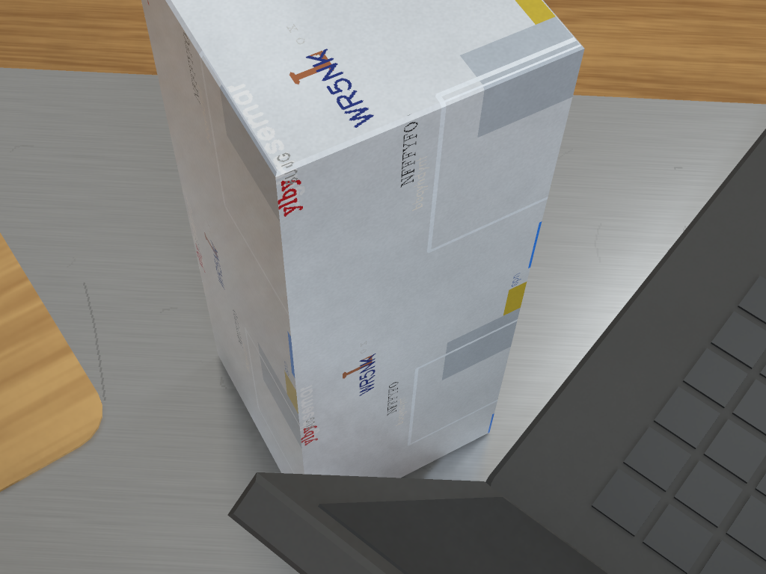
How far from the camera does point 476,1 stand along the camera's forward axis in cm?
23.1

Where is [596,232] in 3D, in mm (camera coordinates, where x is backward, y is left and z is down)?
(-429, -81, -21)

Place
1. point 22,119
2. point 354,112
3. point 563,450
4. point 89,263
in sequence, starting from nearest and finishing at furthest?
point 354,112 → point 563,450 → point 89,263 → point 22,119

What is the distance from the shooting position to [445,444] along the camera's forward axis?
0.371m

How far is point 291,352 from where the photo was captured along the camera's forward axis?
0.876ft

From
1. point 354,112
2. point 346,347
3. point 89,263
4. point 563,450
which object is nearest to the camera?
point 354,112

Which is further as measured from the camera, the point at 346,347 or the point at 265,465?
the point at 265,465

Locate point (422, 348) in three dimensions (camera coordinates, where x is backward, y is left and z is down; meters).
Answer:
(-0.302, -0.010, 0.016)

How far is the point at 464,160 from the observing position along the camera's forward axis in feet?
0.777

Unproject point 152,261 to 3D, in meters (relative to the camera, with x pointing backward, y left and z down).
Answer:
(-0.418, 0.085, -0.009)

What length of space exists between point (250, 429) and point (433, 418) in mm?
71

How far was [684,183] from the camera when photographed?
0.443m

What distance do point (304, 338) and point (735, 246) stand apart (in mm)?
212

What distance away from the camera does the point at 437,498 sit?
0.267m

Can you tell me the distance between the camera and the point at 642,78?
4.784 ft

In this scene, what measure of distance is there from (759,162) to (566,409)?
0.134 metres

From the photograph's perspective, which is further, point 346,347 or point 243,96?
point 346,347

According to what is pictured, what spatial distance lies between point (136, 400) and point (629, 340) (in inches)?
6.74

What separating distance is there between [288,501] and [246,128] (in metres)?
0.076

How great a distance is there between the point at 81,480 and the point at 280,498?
22.0cm

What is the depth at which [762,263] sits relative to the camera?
40.9cm

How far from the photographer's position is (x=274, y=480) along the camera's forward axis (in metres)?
0.177
